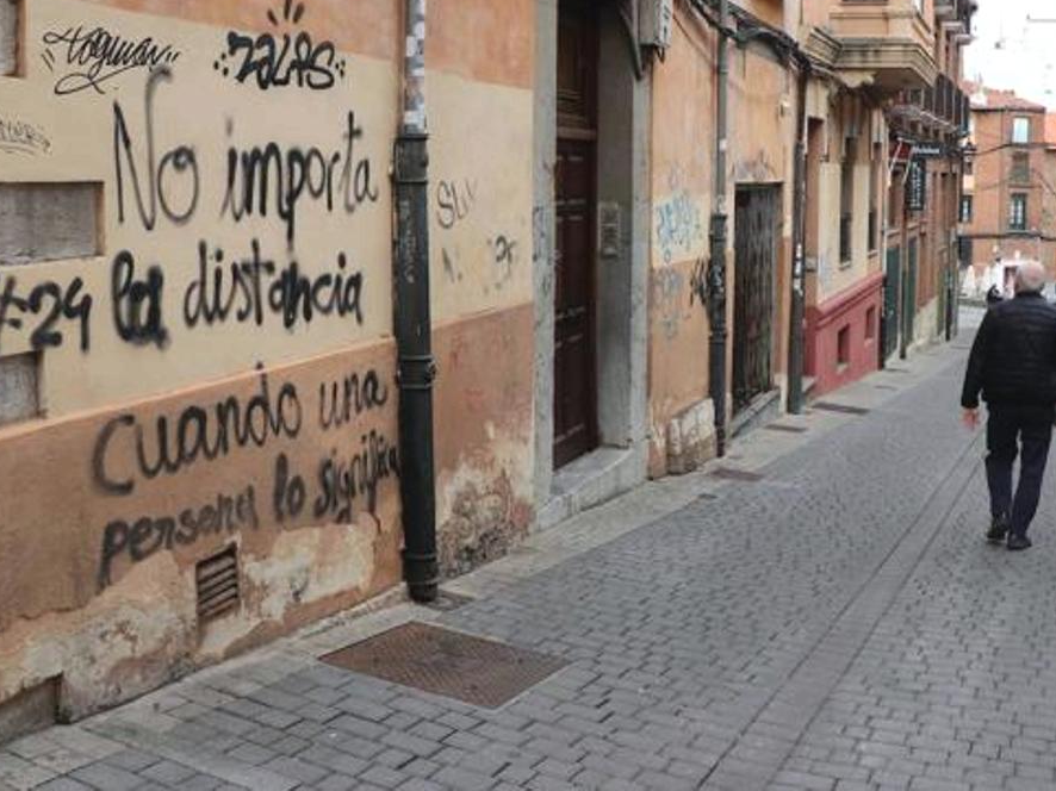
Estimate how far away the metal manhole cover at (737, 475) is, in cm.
1021.1
